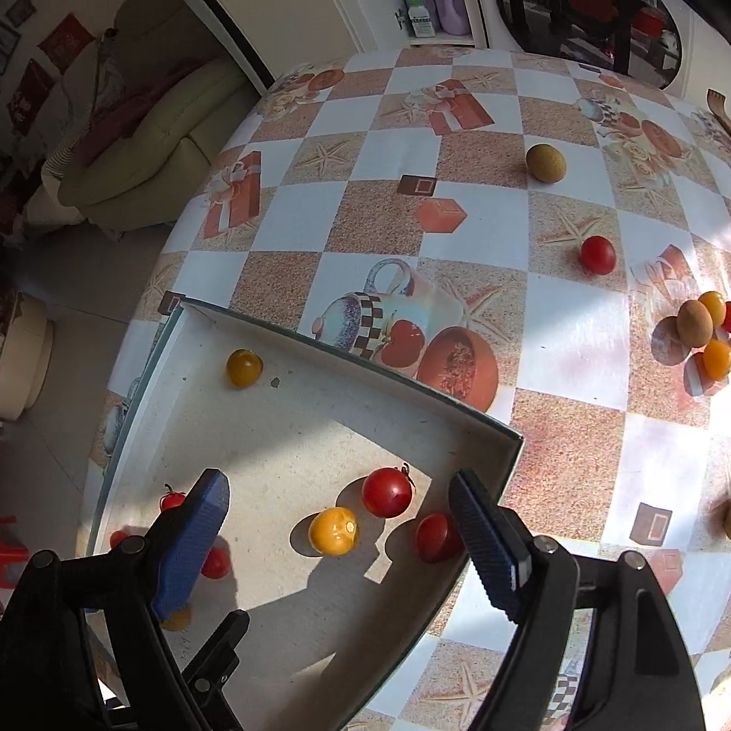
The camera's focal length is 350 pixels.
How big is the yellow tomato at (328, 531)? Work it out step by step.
Real size ≈ 2.3 cm
Edge pixels: (308, 531), (358, 531)
Size in the image = 358 − 308 = 50 px
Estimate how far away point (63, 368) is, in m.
1.408
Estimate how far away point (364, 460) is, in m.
0.171
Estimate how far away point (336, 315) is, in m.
0.201
